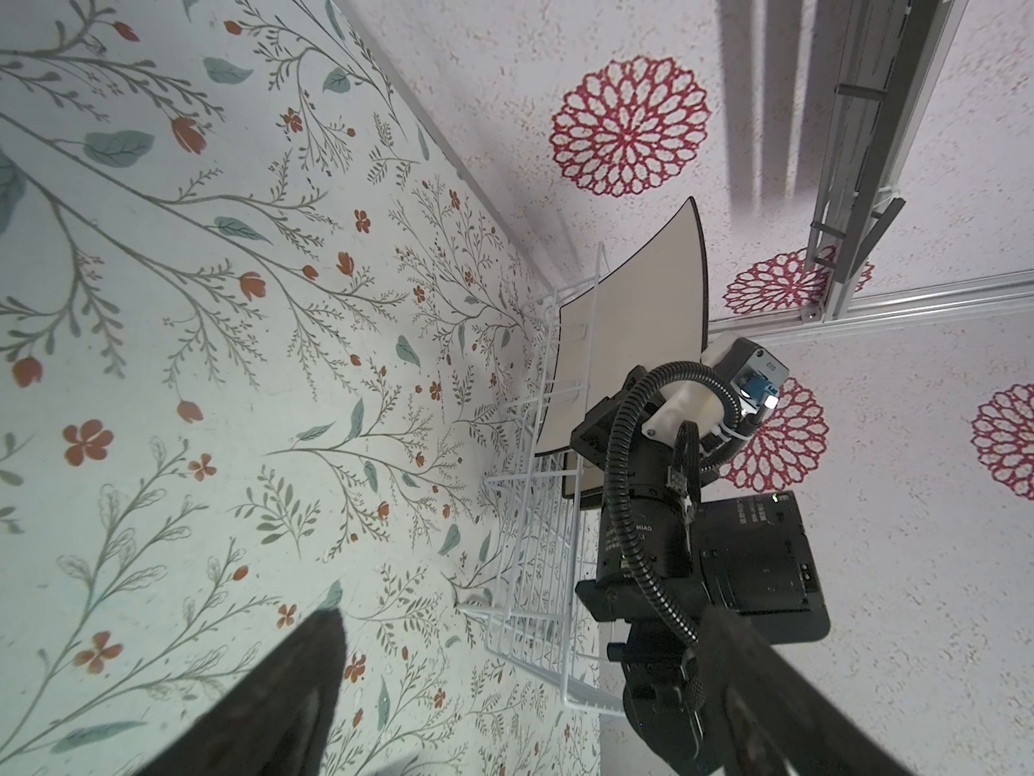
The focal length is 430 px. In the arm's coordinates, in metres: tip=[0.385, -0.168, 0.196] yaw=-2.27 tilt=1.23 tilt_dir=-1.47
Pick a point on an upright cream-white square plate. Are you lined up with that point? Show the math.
Upright cream-white square plate: pixel (629, 323)
Where the gripper would land if lowered straight down: (96, 583)
Offset right in the picture ≈ 0.332 m
Offset up in the picture ≈ 0.203 m
Picture right, in the arm's axes = (cos(yaw), sin(yaw)) = (cos(-2.27), sin(-2.27)) = (-0.644, -0.765)
Picture up, in the arm's axes = (-sin(yaw), cos(yaw)) = (0.765, -0.644)
Move = offset right × picture right + offset up × picture up = 0.332 × (-0.644, -0.765) + 0.203 × (0.765, -0.644) = (-0.059, -0.385) m
Target = tip + move = (0.385, -0.168) + (-0.059, -0.385) = (0.326, -0.553) m
Length of the move = √((-0.059)² + (-0.385)²) = 0.389 m
Lined up (within 0.02 m)? 0.389 ≥ 0.02, so no
